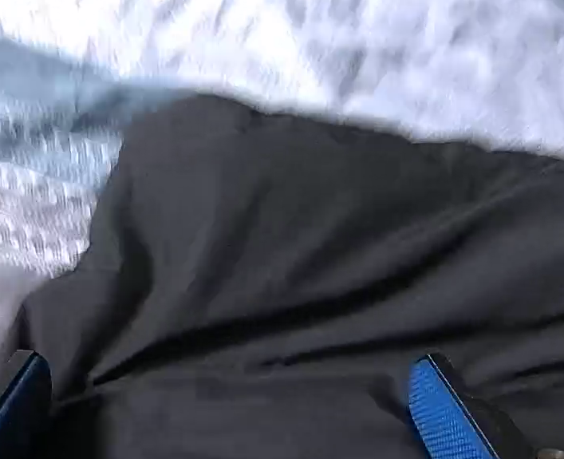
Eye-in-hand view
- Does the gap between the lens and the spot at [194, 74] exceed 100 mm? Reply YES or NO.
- YES
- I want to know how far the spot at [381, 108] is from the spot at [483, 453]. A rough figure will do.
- 225 mm
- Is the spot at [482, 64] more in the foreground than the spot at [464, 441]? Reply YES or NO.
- NO
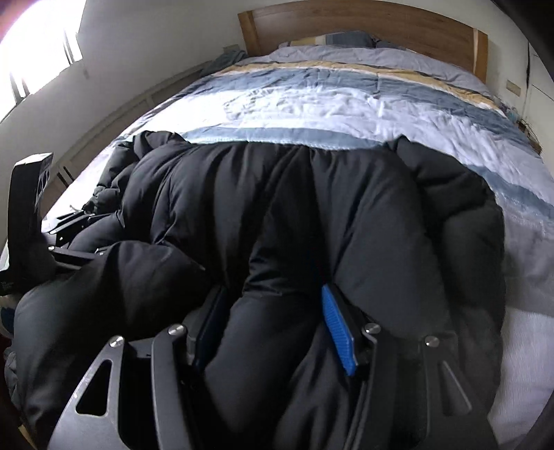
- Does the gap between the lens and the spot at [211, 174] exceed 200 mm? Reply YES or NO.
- NO
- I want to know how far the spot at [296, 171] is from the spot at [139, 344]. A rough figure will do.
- 120 mm
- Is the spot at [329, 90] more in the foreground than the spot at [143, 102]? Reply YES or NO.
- YES
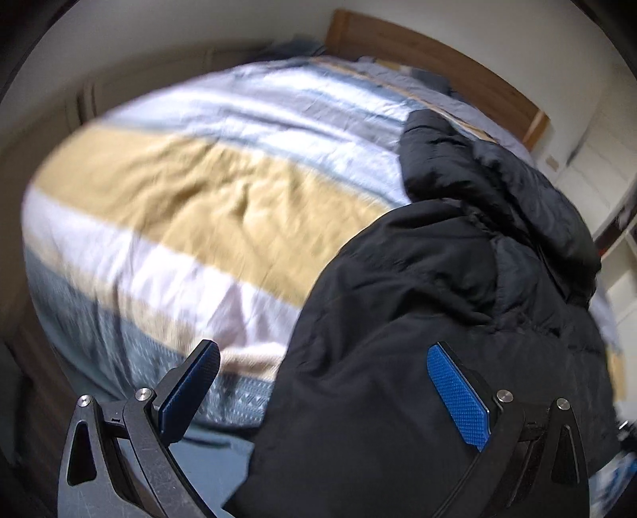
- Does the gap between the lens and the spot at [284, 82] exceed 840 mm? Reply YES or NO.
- NO
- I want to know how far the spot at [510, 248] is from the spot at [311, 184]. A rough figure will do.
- 241 mm
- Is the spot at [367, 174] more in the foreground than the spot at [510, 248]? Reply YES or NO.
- NO
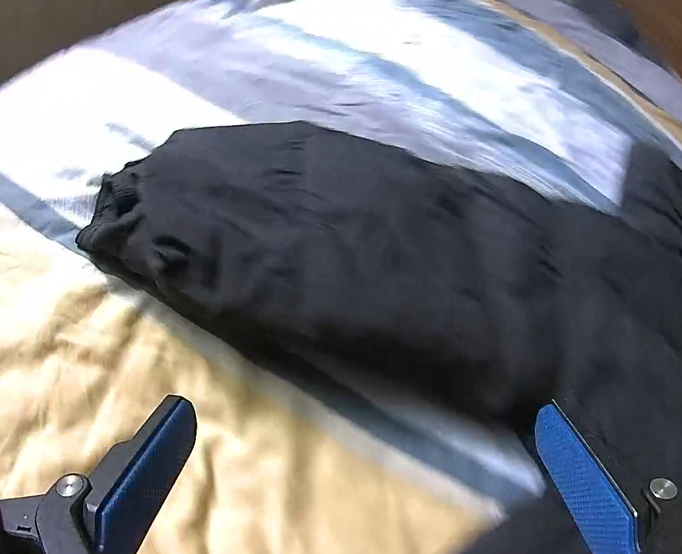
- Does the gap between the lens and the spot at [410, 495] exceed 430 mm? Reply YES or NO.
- NO
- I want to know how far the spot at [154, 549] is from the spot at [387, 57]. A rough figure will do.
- 599 mm
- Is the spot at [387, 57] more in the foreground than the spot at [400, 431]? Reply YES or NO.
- NO
